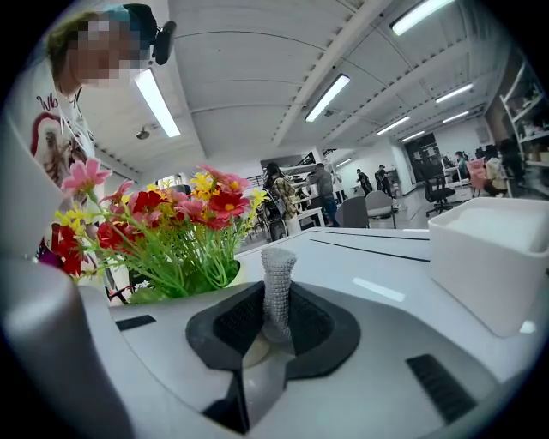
The estimated depth of the spot at [320, 157] from the camera is 13.0 ft.
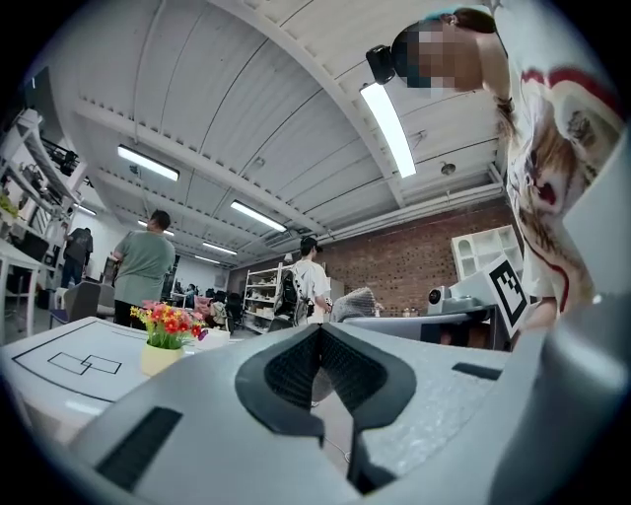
The estimated depth of the spot at [405, 252] from the camera is 8.4 ft.
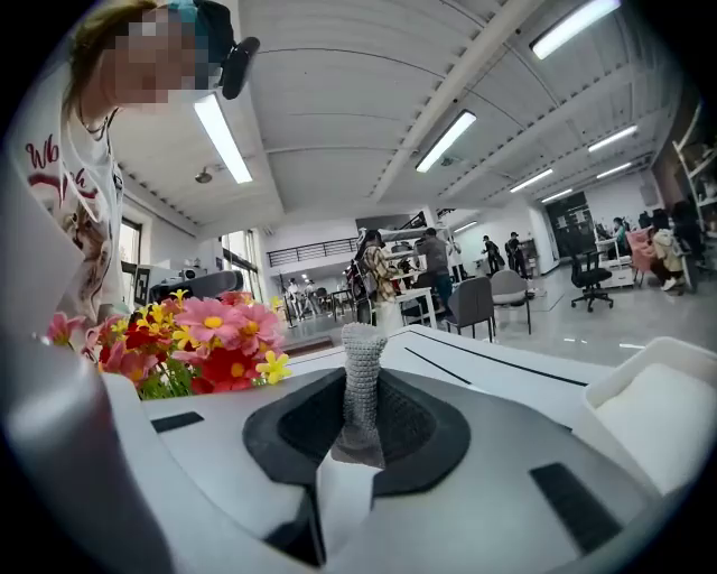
The estimated depth of the spot at [389, 315] from the camera is 6.1 ft.
